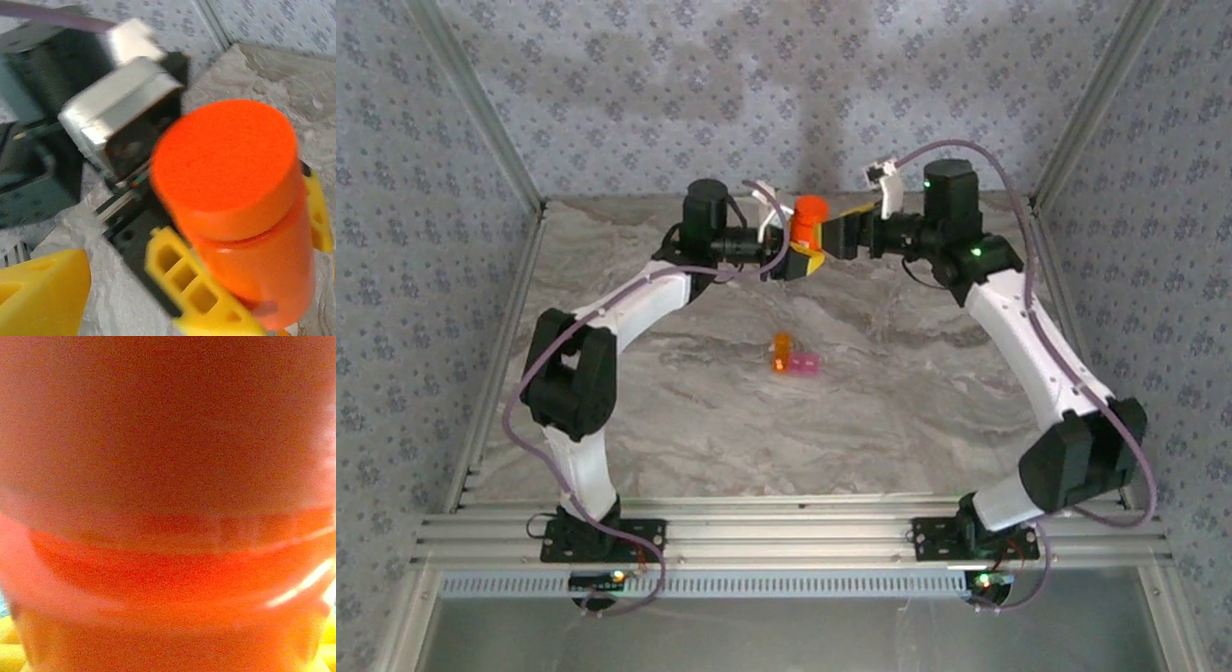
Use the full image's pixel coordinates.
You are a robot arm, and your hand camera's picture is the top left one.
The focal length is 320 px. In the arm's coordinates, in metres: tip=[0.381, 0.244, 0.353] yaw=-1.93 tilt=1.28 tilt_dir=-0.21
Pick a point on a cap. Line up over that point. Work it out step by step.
Cap: pixel (223, 156)
Spot straight below the gripper: (289, 329)
Error right in the picture ≈ 0.012 m (as if seen from straight overhead; perspective puts the point's pixel left of the landing spot)
Error up in the picture ≈ 0.026 m
Picture right, in the arm's axes = (cos(yaw), sin(yaw)) = (cos(-1.93), sin(-1.93)) = (-0.352, -0.936)
Picture up, in the arm's axes = (-sin(yaw), cos(yaw)) = (0.936, -0.352)
Move = error right × picture right + error up × picture up = 0.012 × (-0.352, -0.936) + 0.026 × (0.936, -0.352) = (0.020, -0.020) m
New position = tip + move = (0.381, 0.244) + (0.020, -0.020) = (0.401, 0.224) m
Distance to move = √(0.020² + (-0.020)²) = 0.028 m
Lined up already (within 0.02 m)? 0.028 ≥ 0.02, so no
